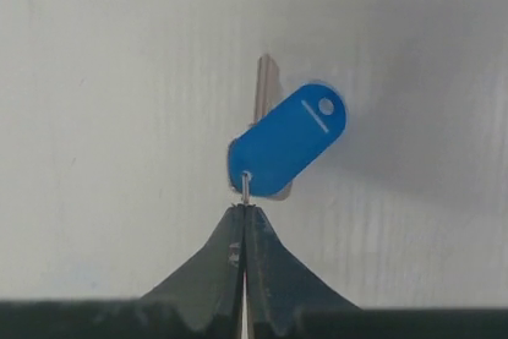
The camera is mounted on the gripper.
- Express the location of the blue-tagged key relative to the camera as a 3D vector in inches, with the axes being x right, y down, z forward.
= (0.5, -0.3, 5.9)
